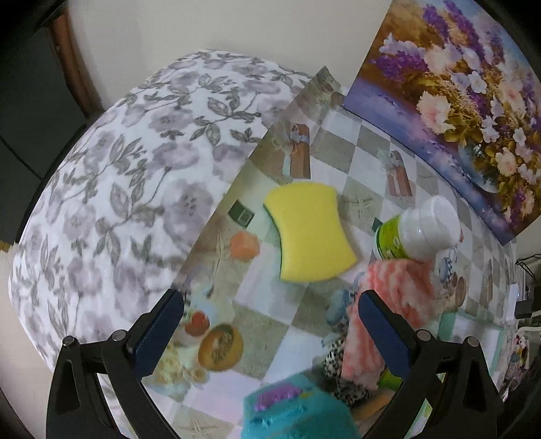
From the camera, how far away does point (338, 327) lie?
19.6 cm

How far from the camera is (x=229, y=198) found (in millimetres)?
198

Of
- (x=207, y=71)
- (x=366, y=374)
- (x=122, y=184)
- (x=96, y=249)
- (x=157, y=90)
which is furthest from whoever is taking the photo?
(x=207, y=71)

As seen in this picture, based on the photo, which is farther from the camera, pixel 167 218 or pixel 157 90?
pixel 157 90

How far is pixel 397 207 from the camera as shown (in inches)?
10.02

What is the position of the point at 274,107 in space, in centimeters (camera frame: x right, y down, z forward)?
(0.7, -19.4, 28.3)

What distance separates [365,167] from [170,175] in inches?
10.32

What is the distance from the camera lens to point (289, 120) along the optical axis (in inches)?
9.91

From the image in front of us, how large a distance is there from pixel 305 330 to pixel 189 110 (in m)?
0.33

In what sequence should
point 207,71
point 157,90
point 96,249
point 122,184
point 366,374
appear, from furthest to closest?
point 207,71 > point 157,90 > point 122,184 > point 96,249 > point 366,374

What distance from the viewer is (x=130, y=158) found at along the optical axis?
8.83 inches

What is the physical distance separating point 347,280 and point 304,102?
0.26m

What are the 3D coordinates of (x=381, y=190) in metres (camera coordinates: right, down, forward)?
(0.158, -0.058, 0.258)

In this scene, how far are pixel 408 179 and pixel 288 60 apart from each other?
13.44 inches

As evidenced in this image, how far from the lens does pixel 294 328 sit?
19.0 cm

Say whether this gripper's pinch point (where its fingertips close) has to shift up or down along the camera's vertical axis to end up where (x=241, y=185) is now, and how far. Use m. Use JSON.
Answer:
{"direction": "up", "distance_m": 0.083}

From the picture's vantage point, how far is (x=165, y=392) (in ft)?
0.47

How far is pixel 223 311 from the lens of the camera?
18.2 cm

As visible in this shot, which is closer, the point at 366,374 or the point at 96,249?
the point at 366,374

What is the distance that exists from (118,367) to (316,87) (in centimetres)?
40.8

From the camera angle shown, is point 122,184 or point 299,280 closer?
point 299,280

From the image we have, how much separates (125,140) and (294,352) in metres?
0.35

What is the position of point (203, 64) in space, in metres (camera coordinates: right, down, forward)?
(-0.140, -0.353, 0.313)

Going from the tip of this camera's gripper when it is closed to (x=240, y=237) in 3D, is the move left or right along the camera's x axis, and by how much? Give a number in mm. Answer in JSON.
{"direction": "left", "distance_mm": 29}

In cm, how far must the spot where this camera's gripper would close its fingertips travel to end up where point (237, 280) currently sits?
7.0

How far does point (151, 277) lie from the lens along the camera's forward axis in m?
0.18

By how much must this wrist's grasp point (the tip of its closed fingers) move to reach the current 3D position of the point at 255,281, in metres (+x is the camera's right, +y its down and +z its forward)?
(-0.014, 0.013, 0.066)
